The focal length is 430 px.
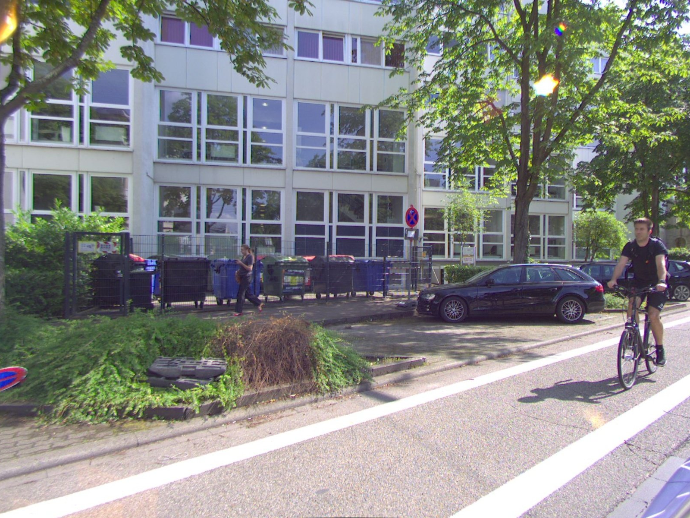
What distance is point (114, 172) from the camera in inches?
600

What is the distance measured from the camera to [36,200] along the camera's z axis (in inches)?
720

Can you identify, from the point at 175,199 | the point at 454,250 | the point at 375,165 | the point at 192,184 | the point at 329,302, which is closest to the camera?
the point at 329,302

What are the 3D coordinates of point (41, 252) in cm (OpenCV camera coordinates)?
(-690, -14, 984)

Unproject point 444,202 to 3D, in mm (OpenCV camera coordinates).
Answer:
(5539, -3000, 23585)

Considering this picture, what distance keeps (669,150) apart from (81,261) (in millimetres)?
22283

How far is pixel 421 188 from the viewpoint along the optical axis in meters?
23.3

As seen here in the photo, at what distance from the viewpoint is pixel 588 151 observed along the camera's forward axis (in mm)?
31721

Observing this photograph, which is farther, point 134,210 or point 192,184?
point 192,184

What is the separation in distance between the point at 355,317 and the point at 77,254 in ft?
23.4

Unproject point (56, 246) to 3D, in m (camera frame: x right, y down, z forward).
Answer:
(-6.78, -0.29, 10.16)

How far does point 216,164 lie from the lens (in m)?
17.5

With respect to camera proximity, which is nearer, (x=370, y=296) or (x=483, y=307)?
(x=483, y=307)

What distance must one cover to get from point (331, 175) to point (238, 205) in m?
4.12

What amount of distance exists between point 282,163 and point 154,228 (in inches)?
226

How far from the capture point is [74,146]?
15.0 metres

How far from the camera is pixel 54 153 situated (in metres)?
14.8

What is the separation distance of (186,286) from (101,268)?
247 cm

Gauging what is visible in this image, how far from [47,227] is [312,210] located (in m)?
13.7

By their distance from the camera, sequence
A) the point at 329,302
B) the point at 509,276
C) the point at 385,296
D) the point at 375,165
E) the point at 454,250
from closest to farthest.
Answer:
1. the point at 509,276
2. the point at 329,302
3. the point at 385,296
4. the point at 375,165
5. the point at 454,250

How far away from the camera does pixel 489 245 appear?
86.7ft

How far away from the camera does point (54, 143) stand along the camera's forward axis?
14.9m
